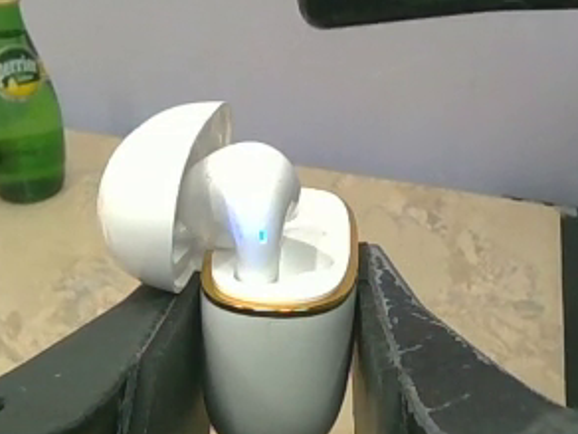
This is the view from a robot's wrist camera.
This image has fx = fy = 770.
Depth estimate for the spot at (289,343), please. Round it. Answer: Approximately 4 inches.
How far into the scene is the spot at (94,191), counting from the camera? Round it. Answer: About 27 inches.
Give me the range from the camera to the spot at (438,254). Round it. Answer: Somewhere near 24 inches.
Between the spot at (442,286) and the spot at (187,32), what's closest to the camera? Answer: The spot at (442,286) is nearer the lens.
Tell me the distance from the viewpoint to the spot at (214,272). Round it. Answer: 4 inches from the camera.
